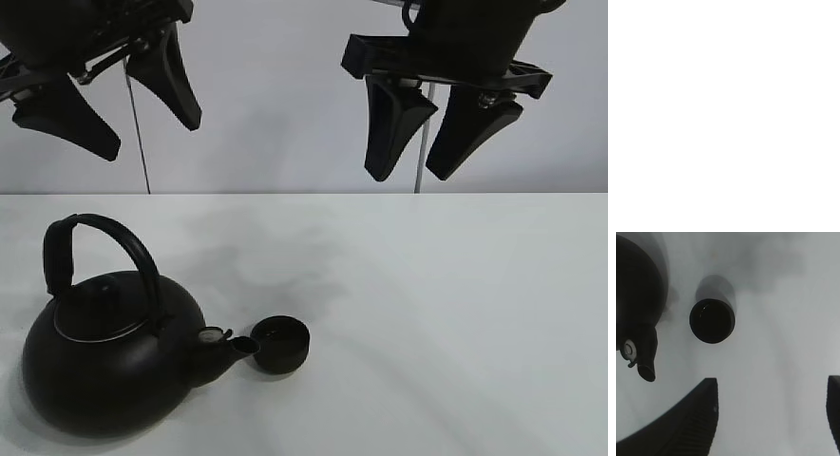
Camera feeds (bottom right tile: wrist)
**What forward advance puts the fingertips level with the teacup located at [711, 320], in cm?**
roughly 21.5cm

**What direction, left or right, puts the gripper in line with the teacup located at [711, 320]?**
left

